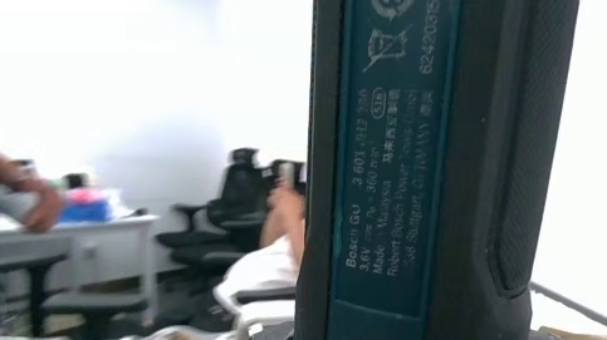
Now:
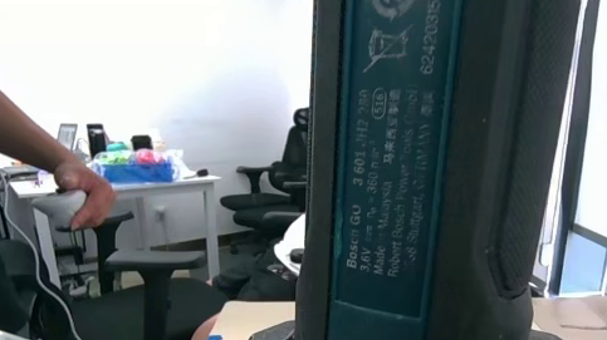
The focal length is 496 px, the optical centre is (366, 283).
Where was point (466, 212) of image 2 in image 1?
on the gripper
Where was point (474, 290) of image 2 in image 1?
on the gripper
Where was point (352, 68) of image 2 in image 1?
on the gripper
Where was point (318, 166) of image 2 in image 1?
on the gripper
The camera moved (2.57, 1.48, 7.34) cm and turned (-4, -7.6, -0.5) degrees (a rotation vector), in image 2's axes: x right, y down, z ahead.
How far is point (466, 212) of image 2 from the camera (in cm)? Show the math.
In image 1: it moves with the camera, so can't triangulate
Depth ≈ 6.0 cm
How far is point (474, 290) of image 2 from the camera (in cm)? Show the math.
In image 1: it moves with the camera, so can't triangulate
Depth ≈ 6.3 cm
